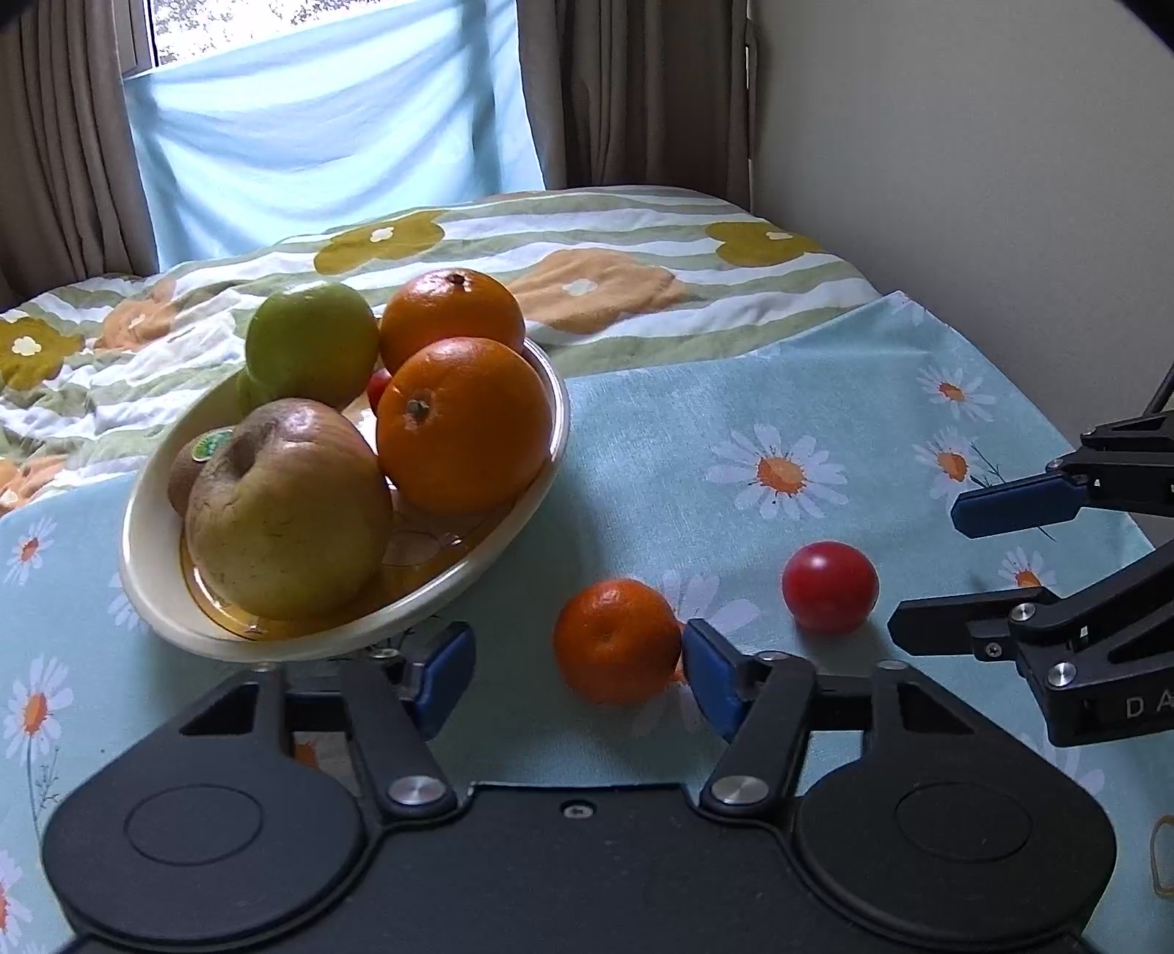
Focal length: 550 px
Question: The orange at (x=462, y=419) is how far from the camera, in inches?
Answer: About 6.1 inches

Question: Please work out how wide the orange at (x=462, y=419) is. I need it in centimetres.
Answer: About 5.5 centimetres

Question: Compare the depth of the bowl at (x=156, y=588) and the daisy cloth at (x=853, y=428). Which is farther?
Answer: The daisy cloth

